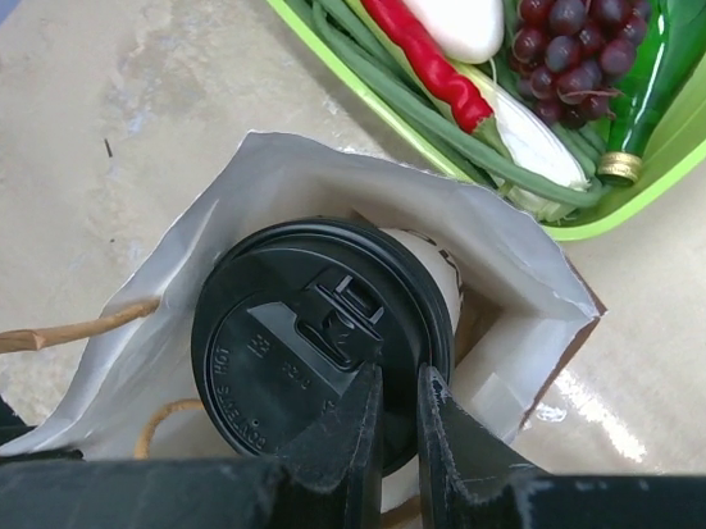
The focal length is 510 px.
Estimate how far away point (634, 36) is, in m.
0.299
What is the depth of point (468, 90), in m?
0.314
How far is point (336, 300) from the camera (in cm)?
14.5
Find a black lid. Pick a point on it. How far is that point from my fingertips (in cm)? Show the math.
Where the fingertips would meet: pixel (401, 376), depth ≈ 14.9 cm
Black lid: pixel (314, 297), depth ≈ 14.6 cm
Forward = object depth - fingertip depth = 14.6 - 14.9 = -0.3 cm
Right of the fingertips ≈ -2.5 cm
Down from the fingertips ≈ -2.3 cm
Distance = sqrt(forward^2 + right^2 + down^2) = sqrt((-0.3)^2 + (-2.5)^2 + (-2.3)^2) = 3.4 cm
